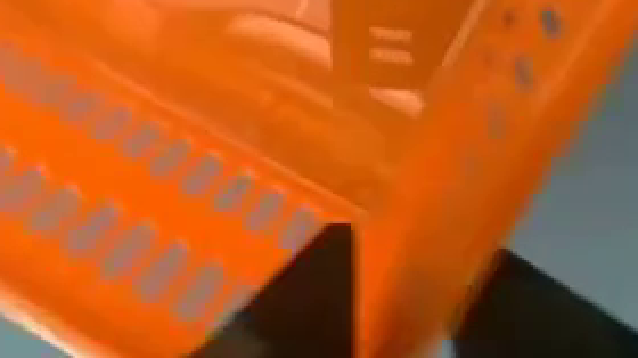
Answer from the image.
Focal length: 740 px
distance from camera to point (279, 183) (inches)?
Looks like 5.6 in.
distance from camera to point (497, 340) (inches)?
Looks like 3.2 in.
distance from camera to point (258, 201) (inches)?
Looks like 5.4 in.
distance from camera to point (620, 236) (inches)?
Looks like 5.5 in.
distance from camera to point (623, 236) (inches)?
Looks like 5.5 in.
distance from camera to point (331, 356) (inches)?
Looks like 2.8 in.
